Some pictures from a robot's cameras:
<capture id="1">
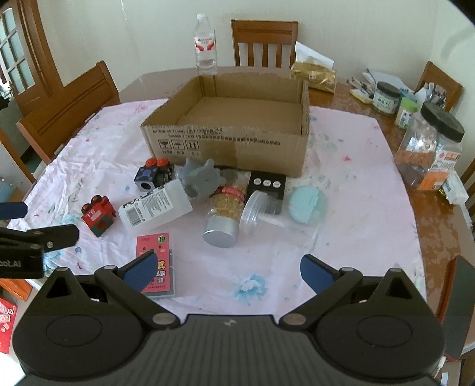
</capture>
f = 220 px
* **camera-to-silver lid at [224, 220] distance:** 238 millimeters.
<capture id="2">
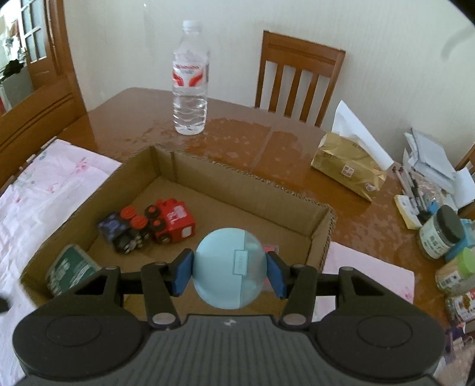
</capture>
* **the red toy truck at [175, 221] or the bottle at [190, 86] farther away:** The bottle.
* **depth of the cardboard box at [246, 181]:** 250 millimeters.
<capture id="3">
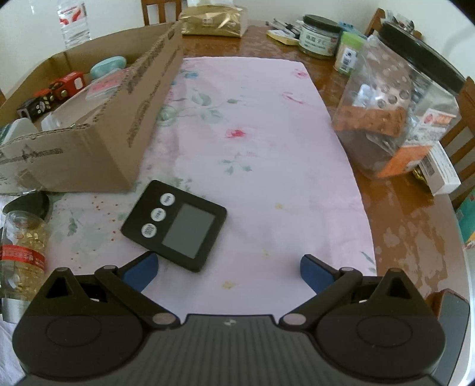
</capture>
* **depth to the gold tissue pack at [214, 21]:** 315 millimeters.
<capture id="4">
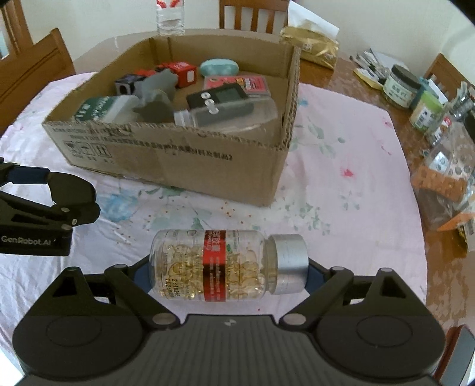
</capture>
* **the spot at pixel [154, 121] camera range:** 216 millimeters.
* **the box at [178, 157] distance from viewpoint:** 160 millimeters.
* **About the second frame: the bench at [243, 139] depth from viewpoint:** 406 millimeters.
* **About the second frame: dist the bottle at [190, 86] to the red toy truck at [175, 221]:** 231 millimeters.
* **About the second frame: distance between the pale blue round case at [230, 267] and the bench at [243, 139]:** 325 millimeters.
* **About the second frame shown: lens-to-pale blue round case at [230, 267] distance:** 123 millimeters.
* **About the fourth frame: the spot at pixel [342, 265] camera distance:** 173 millimeters.
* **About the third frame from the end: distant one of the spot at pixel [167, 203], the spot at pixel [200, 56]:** The spot at pixel [200, 56].
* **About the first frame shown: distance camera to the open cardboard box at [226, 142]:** 295 millimeters.
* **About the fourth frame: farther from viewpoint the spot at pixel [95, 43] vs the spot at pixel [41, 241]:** The spot at pixel [95, 43].
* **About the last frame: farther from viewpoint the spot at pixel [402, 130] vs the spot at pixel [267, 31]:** The spot at pixel [267, 31].
